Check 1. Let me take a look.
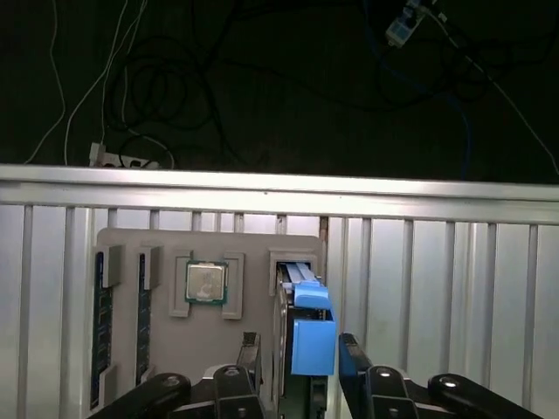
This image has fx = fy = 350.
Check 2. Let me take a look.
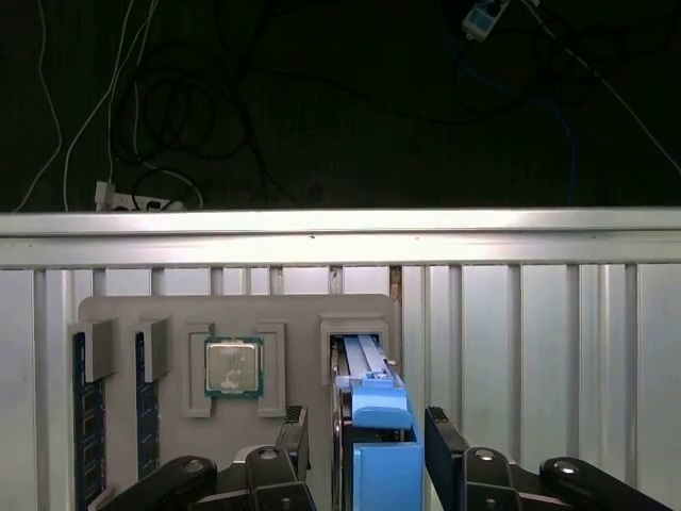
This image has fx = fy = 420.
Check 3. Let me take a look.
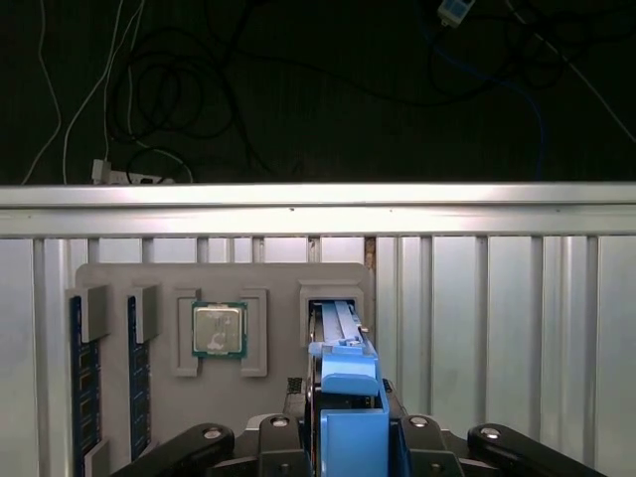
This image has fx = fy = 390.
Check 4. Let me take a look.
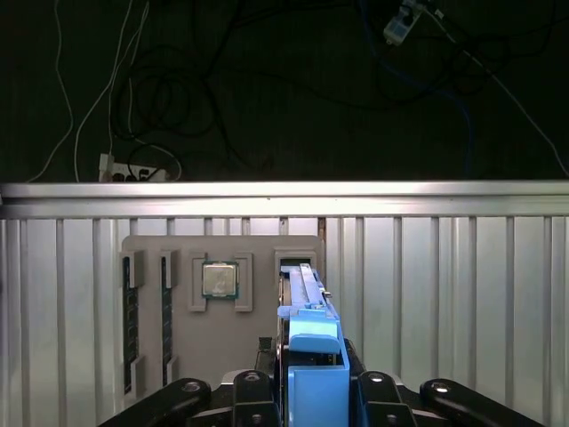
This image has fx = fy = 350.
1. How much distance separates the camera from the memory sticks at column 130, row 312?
The depth is 34.8 cm.
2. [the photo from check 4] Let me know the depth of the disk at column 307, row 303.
That's 15.8 cm.
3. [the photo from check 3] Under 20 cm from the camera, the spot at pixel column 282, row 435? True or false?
true
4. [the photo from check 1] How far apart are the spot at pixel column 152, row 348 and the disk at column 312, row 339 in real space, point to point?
Somewhere around 21.0 cm.
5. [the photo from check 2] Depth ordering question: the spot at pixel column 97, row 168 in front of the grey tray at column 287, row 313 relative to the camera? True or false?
false
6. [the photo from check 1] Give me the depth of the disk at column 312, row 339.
Looks like 16.4 cm.
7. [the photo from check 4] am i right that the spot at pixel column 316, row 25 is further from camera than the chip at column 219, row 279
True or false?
true
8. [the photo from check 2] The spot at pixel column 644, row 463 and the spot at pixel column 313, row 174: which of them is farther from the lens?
The spot at pixel column 313, row 174 is deeper.
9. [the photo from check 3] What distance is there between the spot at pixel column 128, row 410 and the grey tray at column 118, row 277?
I'd say 8.9 cm.
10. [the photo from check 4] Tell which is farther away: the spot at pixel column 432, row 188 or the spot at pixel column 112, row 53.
the spot at pixel column 112, row 53
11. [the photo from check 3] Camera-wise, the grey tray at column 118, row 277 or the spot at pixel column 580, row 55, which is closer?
Closer: the grey tray at column 118, row 277
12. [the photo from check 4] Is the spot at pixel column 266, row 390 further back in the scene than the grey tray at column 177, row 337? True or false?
false
